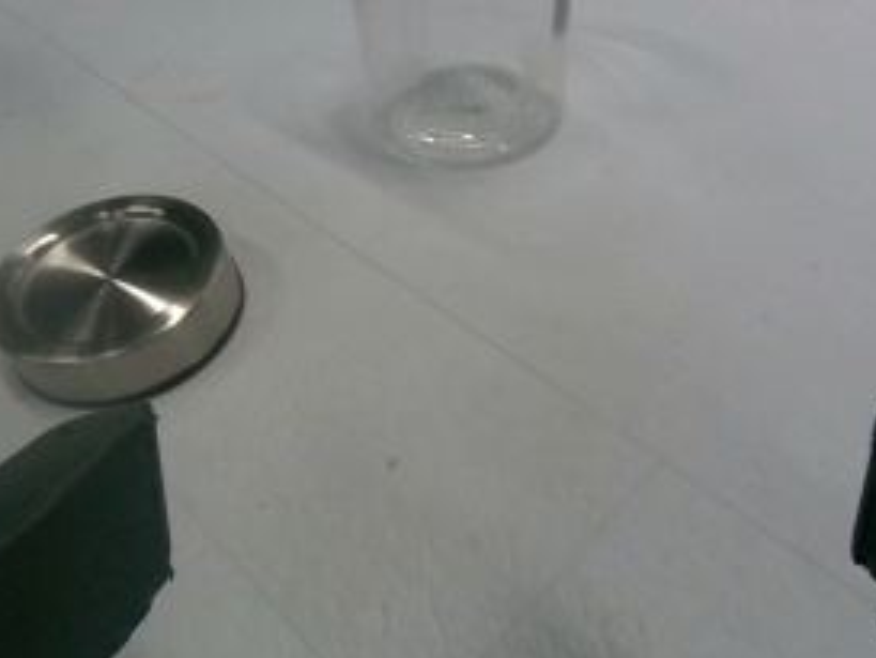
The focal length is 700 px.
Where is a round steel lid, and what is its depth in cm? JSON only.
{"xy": [113, 300], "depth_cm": 20.0}
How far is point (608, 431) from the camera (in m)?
0.184
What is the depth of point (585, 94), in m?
0.283
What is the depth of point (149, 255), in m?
0.212
